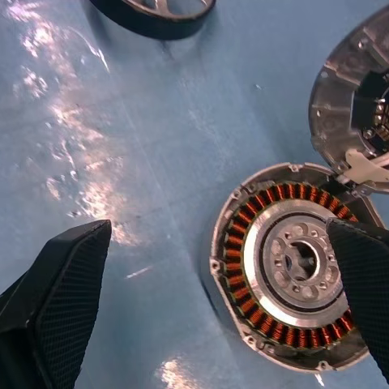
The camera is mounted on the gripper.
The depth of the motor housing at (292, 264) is 16.1 centimetres.
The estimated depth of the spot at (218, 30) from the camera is 23.2 centimetres.
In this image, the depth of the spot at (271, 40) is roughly 24.3 centimetres.
